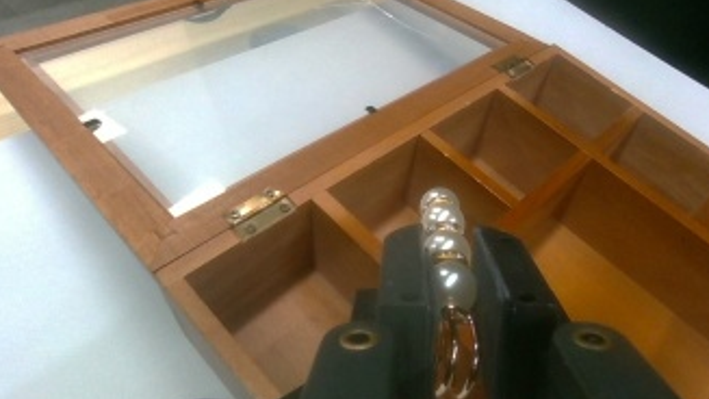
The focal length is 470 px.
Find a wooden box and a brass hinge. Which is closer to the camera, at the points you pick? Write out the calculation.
Wooden box: pixel (681, 259), depth ≈ 23.1 cm
Brass hinge: pixel (267, 209), depth ≈ 18.2 cm
Depths: 18.2 < 23.1
Closer: brass hinge
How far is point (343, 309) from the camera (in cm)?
21.6
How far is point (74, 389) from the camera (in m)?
0.177
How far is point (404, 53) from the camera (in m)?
0.338
